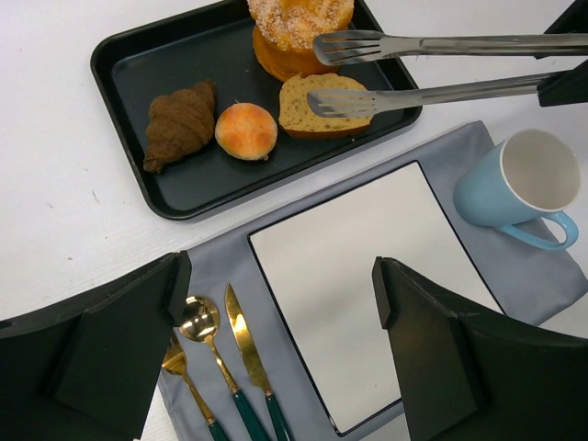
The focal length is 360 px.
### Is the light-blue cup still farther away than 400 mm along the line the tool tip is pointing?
No

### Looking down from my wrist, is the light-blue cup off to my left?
No

